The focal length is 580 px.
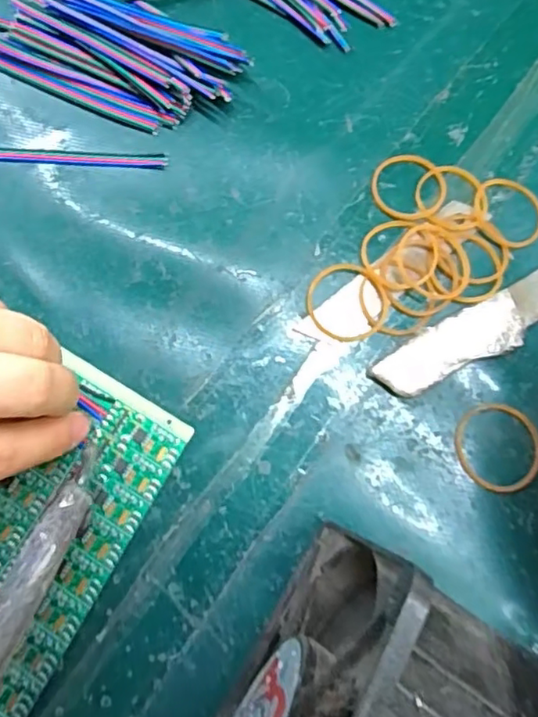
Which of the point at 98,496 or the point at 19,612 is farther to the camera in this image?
the point at 98,496

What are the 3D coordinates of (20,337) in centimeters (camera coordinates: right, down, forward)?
(-7.7, -1.0, 18.5)

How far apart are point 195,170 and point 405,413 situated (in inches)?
5.36

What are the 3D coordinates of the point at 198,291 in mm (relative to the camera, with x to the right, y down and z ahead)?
(-29, -32, 242)

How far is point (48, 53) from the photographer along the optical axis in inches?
9.96

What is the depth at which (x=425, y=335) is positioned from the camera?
9.41 inches

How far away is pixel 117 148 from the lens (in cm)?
25.2

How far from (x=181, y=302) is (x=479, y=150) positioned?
0.156 metres

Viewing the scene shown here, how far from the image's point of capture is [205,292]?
242 mm

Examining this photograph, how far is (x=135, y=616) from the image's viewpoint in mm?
225

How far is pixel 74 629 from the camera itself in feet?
0.728

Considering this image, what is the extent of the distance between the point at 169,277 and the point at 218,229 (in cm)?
3.0

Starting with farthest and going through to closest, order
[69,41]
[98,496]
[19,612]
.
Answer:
[69,41] > [98,496] > [19,612]

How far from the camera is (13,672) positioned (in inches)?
8.59

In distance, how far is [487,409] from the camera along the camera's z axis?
24.1 cm

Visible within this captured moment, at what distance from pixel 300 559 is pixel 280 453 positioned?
0.036 m

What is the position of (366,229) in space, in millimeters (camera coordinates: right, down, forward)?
(43, -60, 250)

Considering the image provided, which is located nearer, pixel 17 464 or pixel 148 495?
pixel 17 464

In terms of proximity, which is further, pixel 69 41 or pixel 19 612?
pixel 69 41

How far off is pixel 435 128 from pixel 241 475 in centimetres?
17.7

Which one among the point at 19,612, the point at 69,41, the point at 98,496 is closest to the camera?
the point at 19,612

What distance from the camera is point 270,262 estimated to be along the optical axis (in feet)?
0.802

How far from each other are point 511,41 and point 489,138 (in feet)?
0.200
